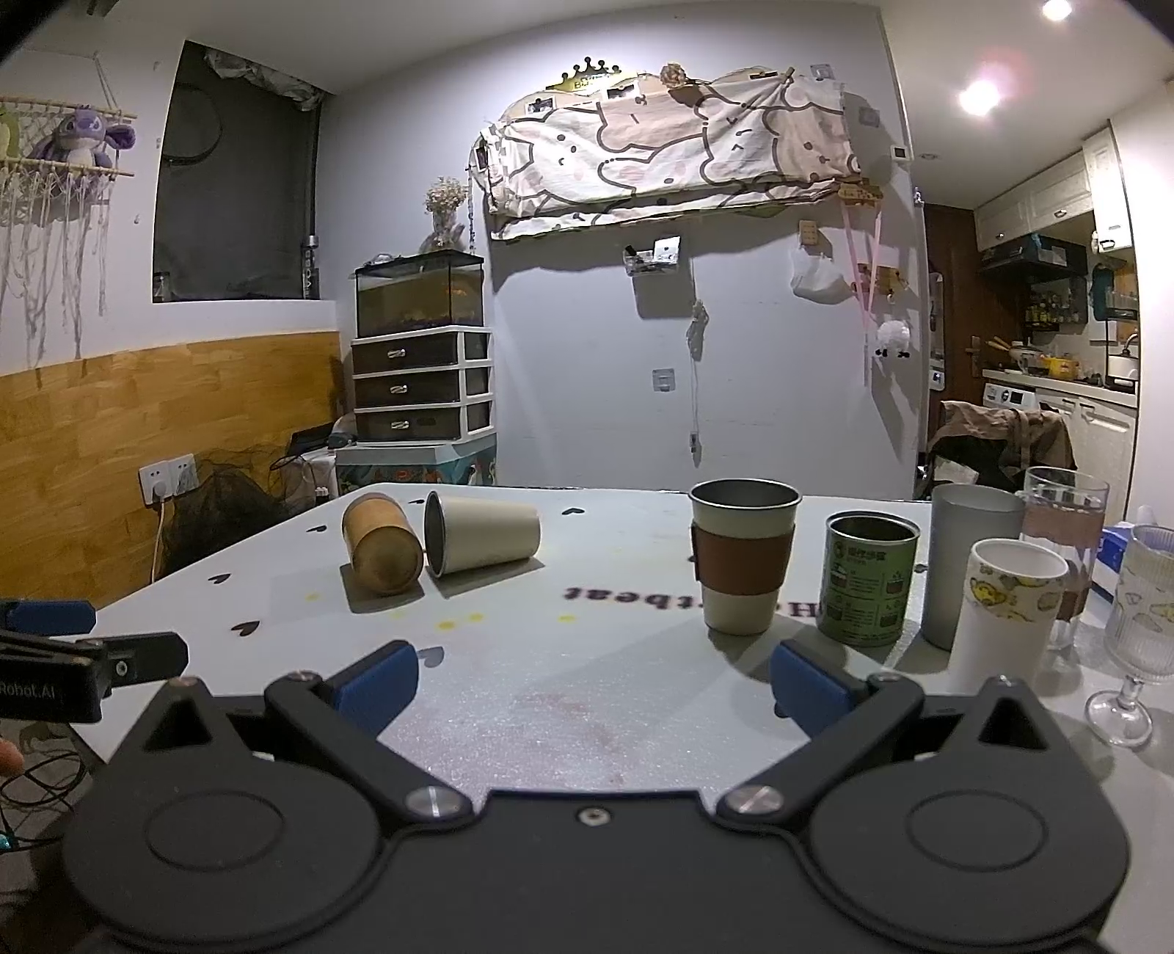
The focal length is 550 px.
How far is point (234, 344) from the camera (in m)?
1.146
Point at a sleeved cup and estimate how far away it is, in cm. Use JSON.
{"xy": [742, 566], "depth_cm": 36.7}
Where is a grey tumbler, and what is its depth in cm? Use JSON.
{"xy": [952, 557], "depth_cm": 32.0}
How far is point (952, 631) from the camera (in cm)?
32.7
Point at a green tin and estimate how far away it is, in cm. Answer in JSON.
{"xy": [869, 588], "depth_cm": 34.4}
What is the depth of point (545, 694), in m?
0.332
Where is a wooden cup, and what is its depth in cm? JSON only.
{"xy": [381, 551], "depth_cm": 46.0}
